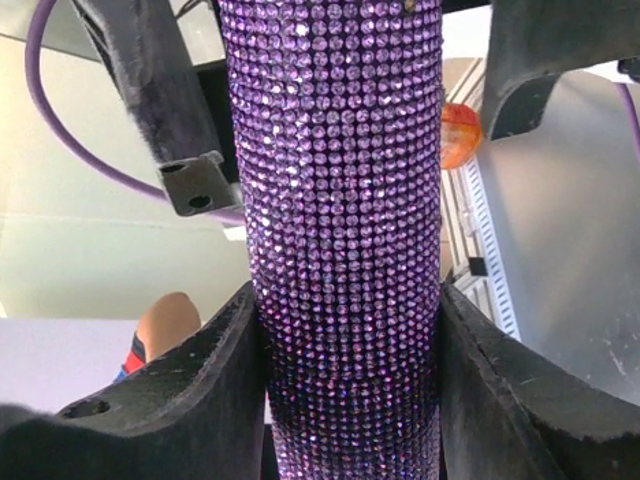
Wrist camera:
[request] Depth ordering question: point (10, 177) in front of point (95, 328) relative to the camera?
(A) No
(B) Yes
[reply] B
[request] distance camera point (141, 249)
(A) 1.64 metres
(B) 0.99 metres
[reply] A
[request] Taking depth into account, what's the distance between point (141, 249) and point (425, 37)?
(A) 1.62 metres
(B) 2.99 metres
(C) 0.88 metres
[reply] A
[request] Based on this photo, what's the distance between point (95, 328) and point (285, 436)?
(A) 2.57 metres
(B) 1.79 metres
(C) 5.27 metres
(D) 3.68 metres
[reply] B
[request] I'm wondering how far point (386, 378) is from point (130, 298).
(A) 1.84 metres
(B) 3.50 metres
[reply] A
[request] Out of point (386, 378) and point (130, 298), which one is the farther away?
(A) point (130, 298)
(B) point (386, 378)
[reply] A
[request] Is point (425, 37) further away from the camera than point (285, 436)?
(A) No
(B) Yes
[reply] A
